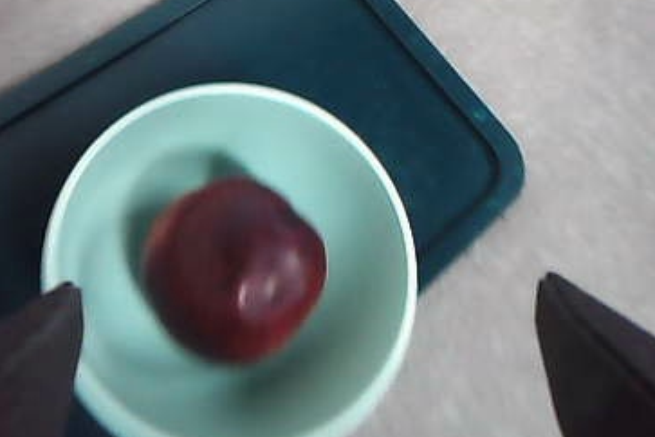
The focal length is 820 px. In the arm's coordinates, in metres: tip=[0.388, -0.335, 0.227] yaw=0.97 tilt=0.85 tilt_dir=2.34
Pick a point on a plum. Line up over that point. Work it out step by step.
Plum: at (237, 271)
Spot straight below the gripper: (195, 431)
Gap right in the image ≈ 0.005 m
Gap up in the image ≈ 0.041 m
Image right, in the arm's axes = (cos(yaw), sin(yaw)) = (cos(0.97), sin(0.97)) = (0.565, 0.825)
Image up, in the arm's axes = (-sin(yaw), cos(yaw)) = (-0.825, 0.565)
Move = gap right × image right + gap up × image up = 0.005 × (0.565, 0.825) + 0.041 × (-0.825, 0.565) = (-0.031, 0.027) m
Target = tip + move = (0.388, -0.335) + (-0.031, 0.027) = (0.357, -0.308) m
Distance to move = √((-0.031)² + 0.027²) = 0.041 m
Already lined up (within 0.02 m)? 0.041 ≥ 0.02, so no
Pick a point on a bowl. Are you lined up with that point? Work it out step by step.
Bowl: at (358, 194)
Spot straight below the gripper: (195, 431)
Gap right in the image ≈ 0.050 m
Gap up in the image ≈ 0.077 m
Image right, in the arm's axes = (cos(yaw), sin(yaw)) = (cos(0.97), sin(0.97)) = (0.565, 0.825)
Image up, in the arm's axes = (-sin(yaw), cos(yaw)) = (-0.825, 0.565)
Move = gap right × image right + gap up × image up = 0.050 × (0.565, 0.825) + 0.077 × (-0.825, 0.565) = (-0.035, 0.085) m
Target = tip + move = (0.388, -0.335) + (-0.035, 0.085) = (0.353, -0.250) m
Distance to move = √((-0.035)² + 0.085²) = 0.092 m
Lined up (within 0.02 m)? 0.092 ≥ 0.02, so no
